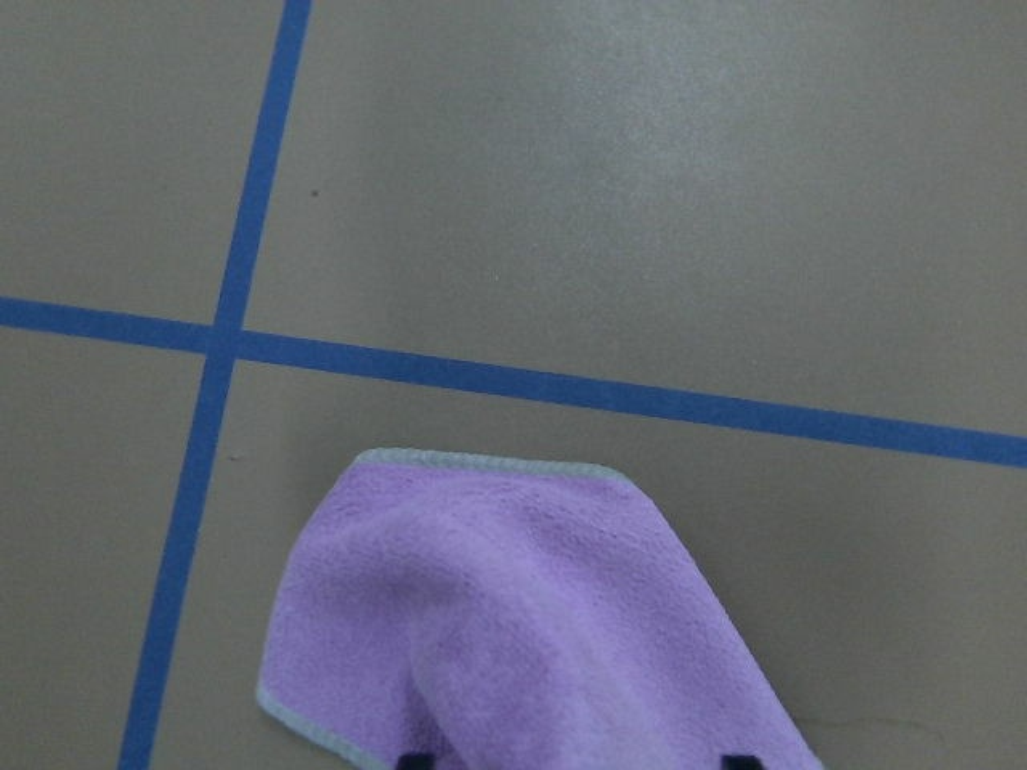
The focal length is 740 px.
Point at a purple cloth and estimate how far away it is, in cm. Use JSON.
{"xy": [498, 613], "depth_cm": 17.6}
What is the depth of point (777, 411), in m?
0.25
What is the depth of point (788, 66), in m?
0.26
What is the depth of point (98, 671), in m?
0.24
